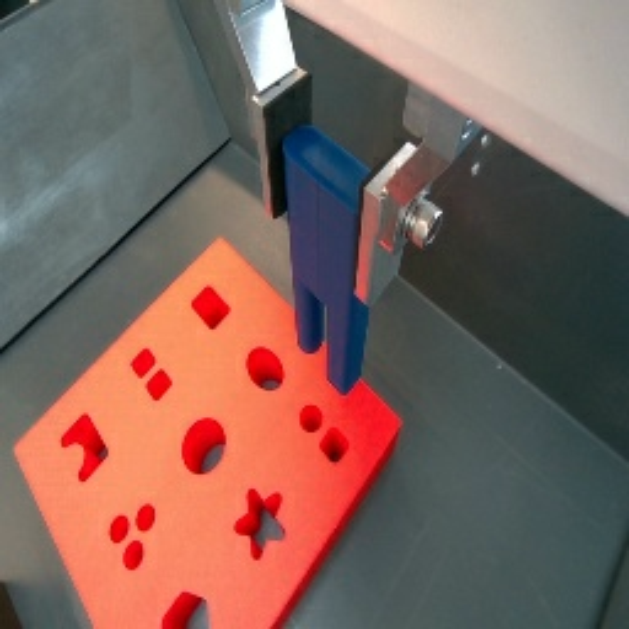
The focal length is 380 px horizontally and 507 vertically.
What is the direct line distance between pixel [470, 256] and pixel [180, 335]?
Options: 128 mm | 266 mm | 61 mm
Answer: 266 mm
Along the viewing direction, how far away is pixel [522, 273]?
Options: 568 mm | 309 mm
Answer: 309 mm
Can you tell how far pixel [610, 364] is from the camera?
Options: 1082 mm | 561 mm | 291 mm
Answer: 291 mm
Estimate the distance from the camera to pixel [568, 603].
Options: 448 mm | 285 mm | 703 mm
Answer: 285 mm
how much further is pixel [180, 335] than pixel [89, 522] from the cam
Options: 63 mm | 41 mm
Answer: 63 mm
